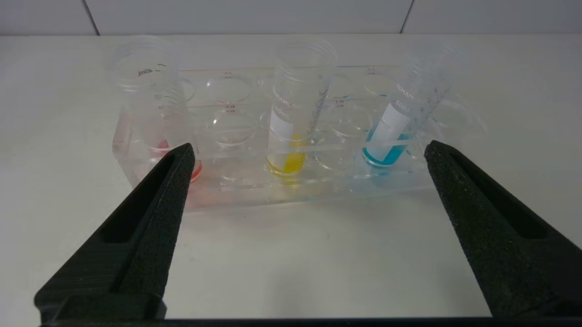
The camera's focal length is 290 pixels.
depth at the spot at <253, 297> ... 193 millimetres
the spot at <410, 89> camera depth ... 172 millimetres
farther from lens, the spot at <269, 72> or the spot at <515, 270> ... The spot at <269, 72>
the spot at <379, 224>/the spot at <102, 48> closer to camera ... The spot at <379, 224>
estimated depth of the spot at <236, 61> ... 348 millimetres
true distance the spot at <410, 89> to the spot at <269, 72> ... 202 millimetres
